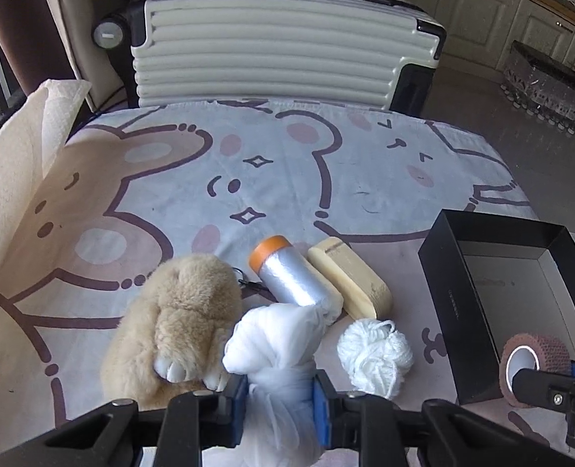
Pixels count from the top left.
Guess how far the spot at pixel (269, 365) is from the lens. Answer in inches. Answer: Approximately 5.3 in.
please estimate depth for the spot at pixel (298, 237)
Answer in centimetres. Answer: Around 39.6 cm.
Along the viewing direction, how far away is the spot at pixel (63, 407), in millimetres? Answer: Roughly 253 mm from the viewpoint.
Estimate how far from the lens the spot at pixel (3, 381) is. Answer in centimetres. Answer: It's about 26.0 cm away.
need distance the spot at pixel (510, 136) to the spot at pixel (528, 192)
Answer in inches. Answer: roughly 12.7 in
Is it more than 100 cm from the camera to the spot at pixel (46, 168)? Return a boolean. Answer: False
